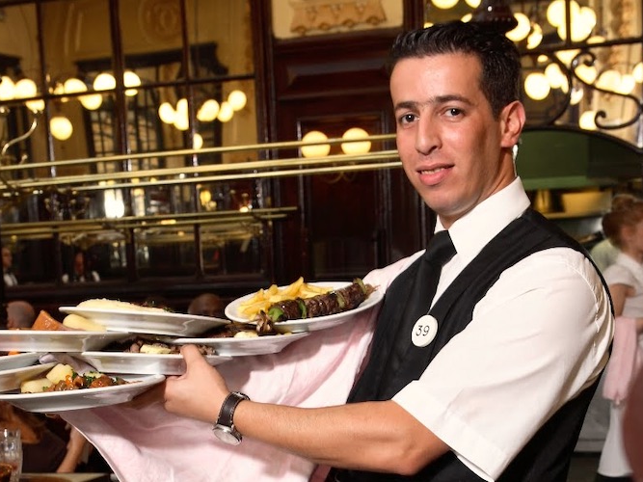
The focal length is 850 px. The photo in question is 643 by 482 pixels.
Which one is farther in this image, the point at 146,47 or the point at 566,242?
the point at 146,47

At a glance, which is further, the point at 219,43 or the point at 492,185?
the point at 219,43

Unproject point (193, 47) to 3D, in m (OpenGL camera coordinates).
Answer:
(-0.82, 1.24, -5.47)

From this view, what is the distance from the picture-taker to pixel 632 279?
4.15 metres

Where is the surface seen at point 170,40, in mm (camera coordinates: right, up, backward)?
(-980, 1302, -5518)

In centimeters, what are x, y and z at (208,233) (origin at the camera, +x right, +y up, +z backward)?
(-73, 5, -551)

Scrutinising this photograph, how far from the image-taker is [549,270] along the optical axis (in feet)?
4.30

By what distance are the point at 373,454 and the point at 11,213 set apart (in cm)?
491

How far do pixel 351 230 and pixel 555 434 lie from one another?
390 cm

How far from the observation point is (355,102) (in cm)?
525

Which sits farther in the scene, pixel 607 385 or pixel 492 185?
pixel 607 385

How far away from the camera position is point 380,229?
5211mm

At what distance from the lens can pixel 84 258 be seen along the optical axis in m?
5.72

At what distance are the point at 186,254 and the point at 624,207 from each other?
271 cm

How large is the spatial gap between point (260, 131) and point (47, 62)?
1.60 metres

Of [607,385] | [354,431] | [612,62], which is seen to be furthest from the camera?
[612,62]

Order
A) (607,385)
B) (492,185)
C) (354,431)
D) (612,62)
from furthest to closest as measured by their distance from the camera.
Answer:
(612,62) → (607,385) → (492,185) → (354,431)

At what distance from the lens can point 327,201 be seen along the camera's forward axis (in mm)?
5310

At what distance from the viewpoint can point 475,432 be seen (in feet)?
4.09

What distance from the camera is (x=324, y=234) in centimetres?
532

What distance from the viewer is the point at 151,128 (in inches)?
217

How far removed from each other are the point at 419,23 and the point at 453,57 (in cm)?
374

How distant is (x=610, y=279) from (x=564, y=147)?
2.89m
